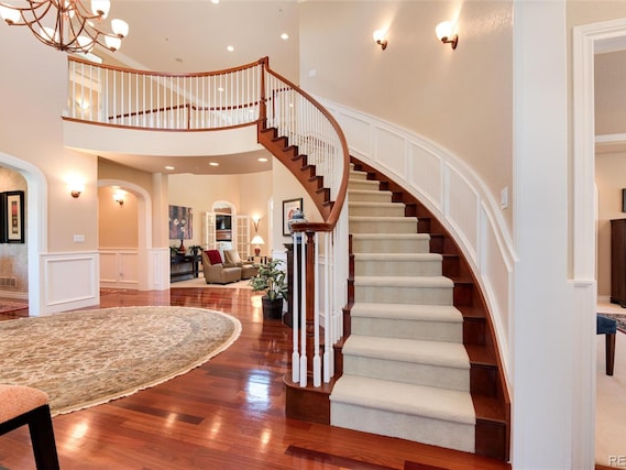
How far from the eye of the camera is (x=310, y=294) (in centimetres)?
194

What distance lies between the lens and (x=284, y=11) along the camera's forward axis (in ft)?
18.3

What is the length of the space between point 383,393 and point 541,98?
1.77 metres

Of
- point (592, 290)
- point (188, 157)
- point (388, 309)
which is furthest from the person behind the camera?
point (188, 157)

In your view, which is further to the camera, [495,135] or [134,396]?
[134,396]

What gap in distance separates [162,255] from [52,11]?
15.3ft

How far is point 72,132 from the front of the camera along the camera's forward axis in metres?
5.04

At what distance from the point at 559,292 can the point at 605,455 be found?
1034mm

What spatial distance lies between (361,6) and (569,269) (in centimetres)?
504

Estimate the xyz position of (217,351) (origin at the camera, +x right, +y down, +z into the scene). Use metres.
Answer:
(-0.96, 1.19, 3.06)

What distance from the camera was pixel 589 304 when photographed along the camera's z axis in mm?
1384

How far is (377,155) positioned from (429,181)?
1134 millimetres

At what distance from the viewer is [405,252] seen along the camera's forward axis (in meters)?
2.95

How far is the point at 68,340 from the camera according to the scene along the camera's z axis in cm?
339

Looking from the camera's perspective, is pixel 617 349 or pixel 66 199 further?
pixel 66 199

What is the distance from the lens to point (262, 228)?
11.8m

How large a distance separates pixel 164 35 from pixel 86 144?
123 inches

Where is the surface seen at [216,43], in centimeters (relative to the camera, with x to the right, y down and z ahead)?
(-213, -425, 667)

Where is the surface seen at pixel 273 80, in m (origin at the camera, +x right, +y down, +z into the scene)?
(-0.61, -2.43, 4.69)

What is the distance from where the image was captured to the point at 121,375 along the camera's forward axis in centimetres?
251

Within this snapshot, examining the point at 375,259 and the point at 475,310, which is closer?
the point at 475,310

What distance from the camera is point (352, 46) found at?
4773 millimetres

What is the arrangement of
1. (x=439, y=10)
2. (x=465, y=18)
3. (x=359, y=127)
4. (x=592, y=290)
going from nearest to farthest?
(x=592, y=290)
(x=465, y=18)
(x=439, y=10)
(x=359, y=127)
